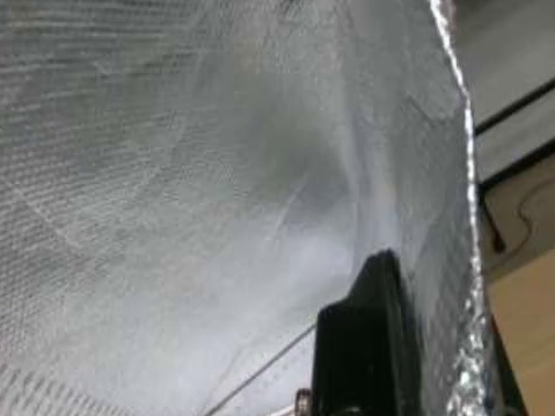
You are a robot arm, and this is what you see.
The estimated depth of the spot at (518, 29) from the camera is 251 centimetres.
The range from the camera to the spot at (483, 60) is 257 centimetres.
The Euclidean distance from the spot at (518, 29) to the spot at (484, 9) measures 17 centimetres.
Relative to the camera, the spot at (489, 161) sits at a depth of 267 centimetres.
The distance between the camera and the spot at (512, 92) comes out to 258 centimetres.
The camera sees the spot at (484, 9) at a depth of 251 centimetres.
